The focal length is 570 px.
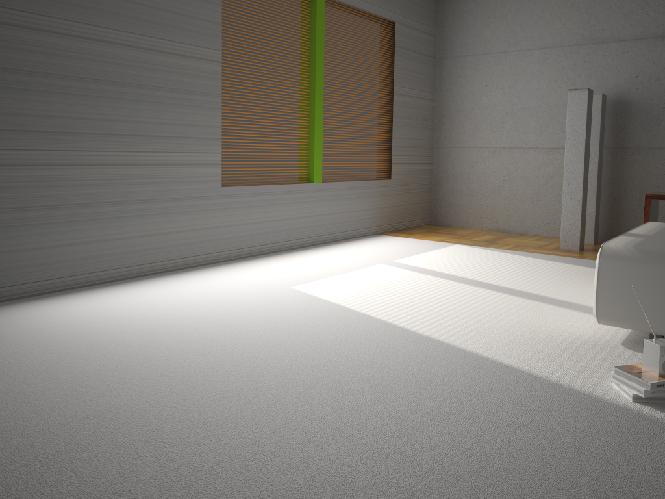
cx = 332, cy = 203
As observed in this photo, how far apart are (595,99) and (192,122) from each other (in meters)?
4.43

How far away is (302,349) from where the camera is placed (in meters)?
2.86

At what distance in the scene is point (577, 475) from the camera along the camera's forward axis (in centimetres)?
177

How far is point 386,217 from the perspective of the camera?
23.6 ft

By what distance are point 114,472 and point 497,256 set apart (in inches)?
177

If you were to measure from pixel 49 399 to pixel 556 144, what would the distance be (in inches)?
248

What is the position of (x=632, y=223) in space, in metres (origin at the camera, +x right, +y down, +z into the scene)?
(3.43, 0.22, 6.55)

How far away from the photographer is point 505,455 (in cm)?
188

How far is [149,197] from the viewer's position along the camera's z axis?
175 inches

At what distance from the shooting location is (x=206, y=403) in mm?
2233

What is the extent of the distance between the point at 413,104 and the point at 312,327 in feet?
16.0

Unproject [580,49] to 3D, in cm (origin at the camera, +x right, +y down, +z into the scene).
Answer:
(293, -183, 679)

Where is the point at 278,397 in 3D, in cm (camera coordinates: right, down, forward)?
(-22, 78, 229)

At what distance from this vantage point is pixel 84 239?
4.04 m

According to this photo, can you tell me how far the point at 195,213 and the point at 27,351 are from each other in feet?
7.06

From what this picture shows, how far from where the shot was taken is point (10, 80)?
3584 millimetres

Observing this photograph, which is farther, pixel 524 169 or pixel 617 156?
pixel 524 169

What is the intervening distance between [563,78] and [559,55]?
11.0 inches

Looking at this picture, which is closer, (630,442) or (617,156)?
(630,442)

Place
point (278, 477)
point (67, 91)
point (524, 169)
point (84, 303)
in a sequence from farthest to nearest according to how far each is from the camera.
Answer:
1. point (524, 169)
2. point (67, 91)
3. point (84, 303)
4. point (278, 477)

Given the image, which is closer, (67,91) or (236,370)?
(236,370)

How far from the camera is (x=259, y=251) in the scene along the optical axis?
5.44 m

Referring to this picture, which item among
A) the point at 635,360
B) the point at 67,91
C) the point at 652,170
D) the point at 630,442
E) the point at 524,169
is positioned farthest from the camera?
the point at 524,169
